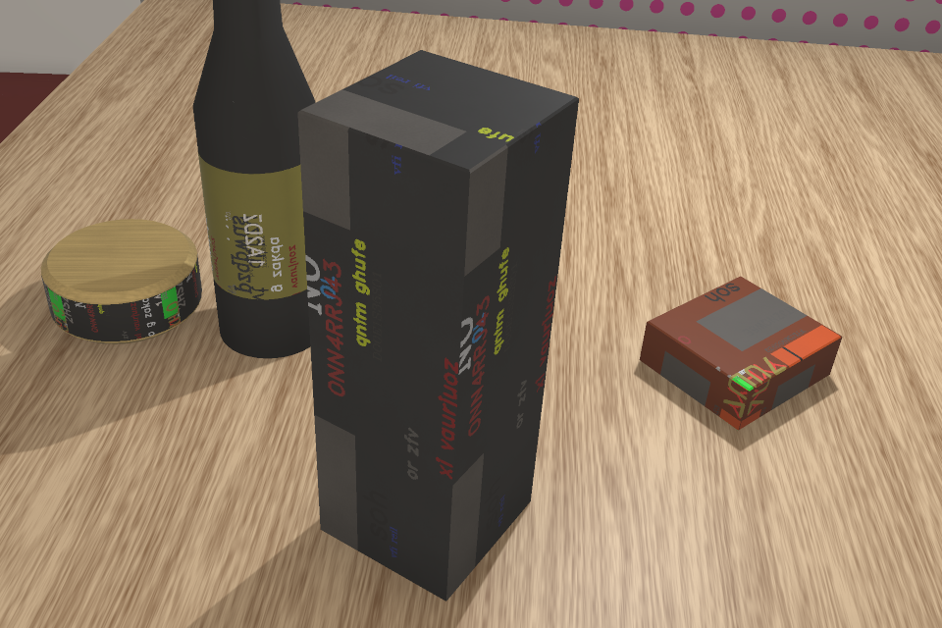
> Where along the depth axis is the can @ 122,281, counting from the camera? Report lengths in inches. Leave out the unit.
21.9
> Let me know the depth of the box @ 739,350. Report lengths in inches. Leave out the unit.
21.4
> What's the camera's distance to the point at 131,389? Report lengths in inches. Leave out the unit.
21.1
> Along the viewing direction, how far away is the point at 57,235? Report lengths in inches. Leave out the unit.
25.7
> What's the depth to the point at 923,136? Report lengths in inches. Leave out the unit.
33.0
> depth of the point at 771,361
Report lengths in inches. Leave out the unit.
21.1
